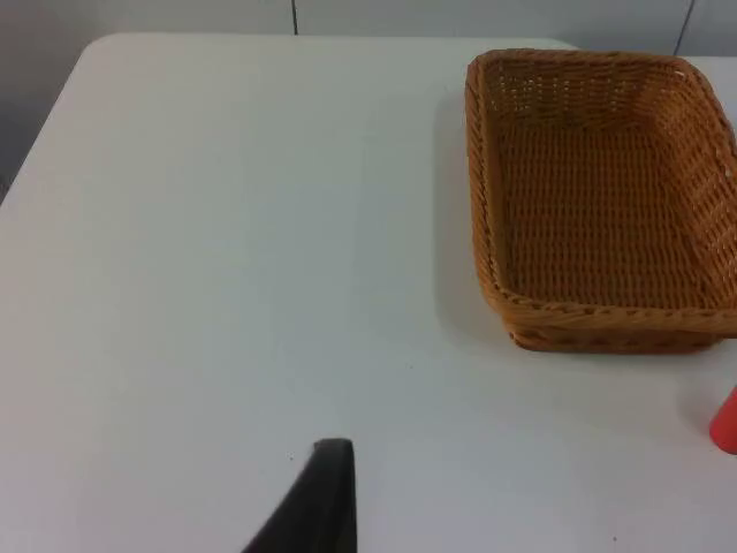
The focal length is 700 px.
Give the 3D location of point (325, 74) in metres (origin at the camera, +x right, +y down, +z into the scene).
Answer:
(-0.048, -0.215, 0.710)

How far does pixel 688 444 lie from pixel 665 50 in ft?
1.644

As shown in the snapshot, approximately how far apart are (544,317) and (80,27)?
0.617 m

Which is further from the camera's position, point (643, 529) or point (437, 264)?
point (437, 264)

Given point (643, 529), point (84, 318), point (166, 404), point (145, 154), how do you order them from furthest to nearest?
point (145, 154) > point (84, 318) > point (166, 404) > point (643, 529)

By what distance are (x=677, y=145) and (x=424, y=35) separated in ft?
0.997

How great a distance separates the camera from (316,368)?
0.477 meters

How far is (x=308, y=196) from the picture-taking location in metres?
0.590

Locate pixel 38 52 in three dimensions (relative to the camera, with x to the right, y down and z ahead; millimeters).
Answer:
(-373, -264, 795)

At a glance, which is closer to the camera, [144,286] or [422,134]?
[144,286]

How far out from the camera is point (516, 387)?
46.9cm

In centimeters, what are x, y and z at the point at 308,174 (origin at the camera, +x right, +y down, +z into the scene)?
(-5.6, -9.9, 60.9)

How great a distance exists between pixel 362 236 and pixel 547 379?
0.602 feet

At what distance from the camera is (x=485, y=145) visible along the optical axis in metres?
0.561

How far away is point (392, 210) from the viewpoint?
22.85 inches

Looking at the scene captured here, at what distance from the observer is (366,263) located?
541 millimetres

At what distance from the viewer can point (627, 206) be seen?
579mm

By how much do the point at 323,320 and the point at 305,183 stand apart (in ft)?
0.494

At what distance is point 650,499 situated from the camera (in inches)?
4.45

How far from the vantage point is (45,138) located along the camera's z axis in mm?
636

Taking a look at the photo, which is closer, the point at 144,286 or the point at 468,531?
the point at 468,531

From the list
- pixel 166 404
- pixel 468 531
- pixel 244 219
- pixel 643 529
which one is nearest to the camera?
pixel 643 529

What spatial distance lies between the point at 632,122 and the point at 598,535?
40.0cm
